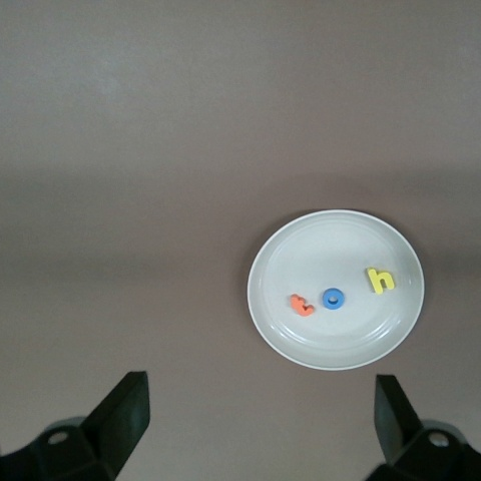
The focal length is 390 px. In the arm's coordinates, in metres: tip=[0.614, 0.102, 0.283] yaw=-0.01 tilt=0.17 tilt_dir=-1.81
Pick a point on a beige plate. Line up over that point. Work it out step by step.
Beige plate: pixel (308, 251)
Going straight down, the gripper lands at: (288, 228)
Offset right in the picture ≈ 0.021 m
Offset up in the picture ≈ -0.031 m
Picture right, in the arm's axes = (cos(yaw), sin(yaw)) = (cos(-0.01), sin(-0.01)) = (1.000, -0.010)
Picture up, in the arm's axes = (-sin(yaw), cos(yaw)) = (0.010, 1.000)
Move = offset right × picture right + offset up × picture up = 0.021 × (1.000, -0.010) + (-0.031) × (0.010, 1.000) = (0.021, -0.031) m
Goal = tip + move = (0.614, 0.102) + (0.021, -0.031) = (0.635, 0.071) m
Distance to move = √(0.021² + (-0.031)²) = 0.037 m
Lined up to begin with (within 0.02 m)? 0.037 ≥ 0.02, so no
